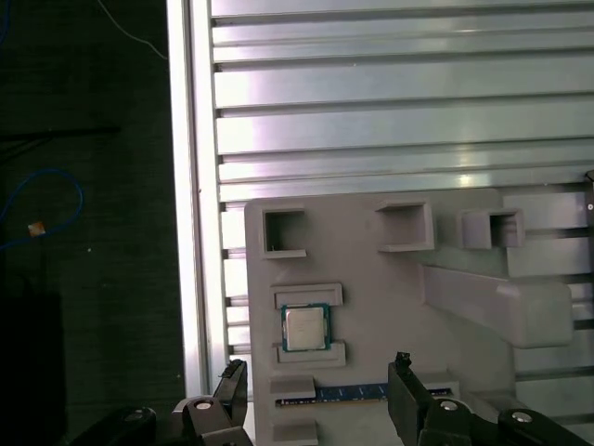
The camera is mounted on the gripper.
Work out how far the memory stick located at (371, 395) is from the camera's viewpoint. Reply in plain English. The depth at the memory stick located at (371, 395) is 28.5 cm.
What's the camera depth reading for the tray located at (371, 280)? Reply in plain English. Measured from the camera, the tray located at (371, 280) is 30.4 cm away.
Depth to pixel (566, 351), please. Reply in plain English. Measured from the camera, pixel (566, 351) is 31.5 cm away.
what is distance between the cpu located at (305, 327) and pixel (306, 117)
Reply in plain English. The distance separating the cpu located at (305, 327) and pixel (306, 117) is roughly 17.4 cm.
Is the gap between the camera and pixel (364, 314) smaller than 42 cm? yes
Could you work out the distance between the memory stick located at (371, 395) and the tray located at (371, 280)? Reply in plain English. From the memory stick located at (371, 395) to the tray located at (371, 280) it is 8.9 cm.
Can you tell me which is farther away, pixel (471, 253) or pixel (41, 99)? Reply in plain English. In terms of distance to the camera, between pixel (471, 253) and pixel (41, 99) the larger belongs to pixel (41, 99).
